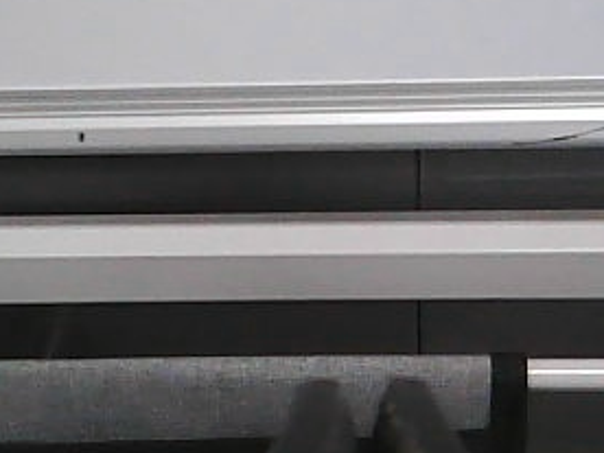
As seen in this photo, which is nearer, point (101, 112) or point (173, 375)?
point (101, 112)

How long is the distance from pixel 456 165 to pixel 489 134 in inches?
0.76

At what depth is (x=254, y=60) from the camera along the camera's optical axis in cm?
28.1

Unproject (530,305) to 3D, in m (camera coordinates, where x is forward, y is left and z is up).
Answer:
(0.337, -0.072, -0.025)

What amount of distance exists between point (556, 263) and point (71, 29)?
0.494 feet

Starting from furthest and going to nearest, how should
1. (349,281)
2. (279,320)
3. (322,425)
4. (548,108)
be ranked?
1. (279,320)
2. (349,281)
3. (548,108)
4. (322,425)

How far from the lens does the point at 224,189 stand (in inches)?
12.54

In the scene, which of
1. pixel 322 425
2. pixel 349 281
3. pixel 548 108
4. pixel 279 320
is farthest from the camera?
pixel 279 320

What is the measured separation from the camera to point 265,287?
326 mm

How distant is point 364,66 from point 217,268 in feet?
0.263

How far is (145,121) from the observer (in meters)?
0.293

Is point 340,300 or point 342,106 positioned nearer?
point 342,106

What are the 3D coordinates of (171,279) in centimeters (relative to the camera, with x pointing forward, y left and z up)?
(32.6, 3.9, -1.5)

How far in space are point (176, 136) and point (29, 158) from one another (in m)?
0.047

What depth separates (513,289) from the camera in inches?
12.61

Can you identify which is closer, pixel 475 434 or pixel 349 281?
pixel 349 281

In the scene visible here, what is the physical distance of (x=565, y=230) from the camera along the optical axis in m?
0.312

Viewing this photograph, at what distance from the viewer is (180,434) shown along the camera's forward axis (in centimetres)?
37.1

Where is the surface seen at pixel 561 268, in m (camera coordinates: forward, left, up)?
(0.313, -0.076, -0.012)

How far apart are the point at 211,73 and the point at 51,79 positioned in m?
0.043

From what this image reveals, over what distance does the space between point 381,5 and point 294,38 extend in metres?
0.025

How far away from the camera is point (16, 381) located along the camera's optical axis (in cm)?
36.7

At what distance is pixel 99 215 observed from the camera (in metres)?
0.331
